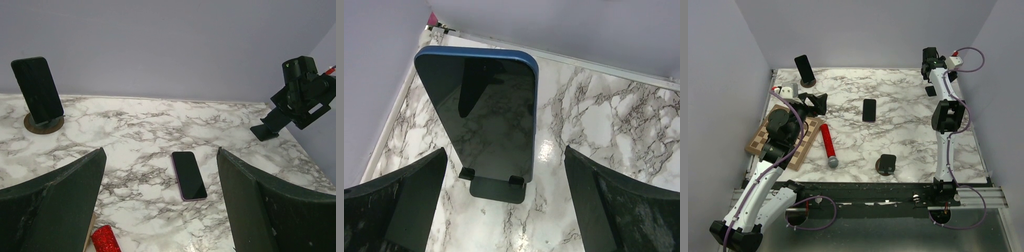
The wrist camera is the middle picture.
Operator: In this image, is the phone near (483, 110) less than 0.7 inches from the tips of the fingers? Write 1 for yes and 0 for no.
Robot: 0
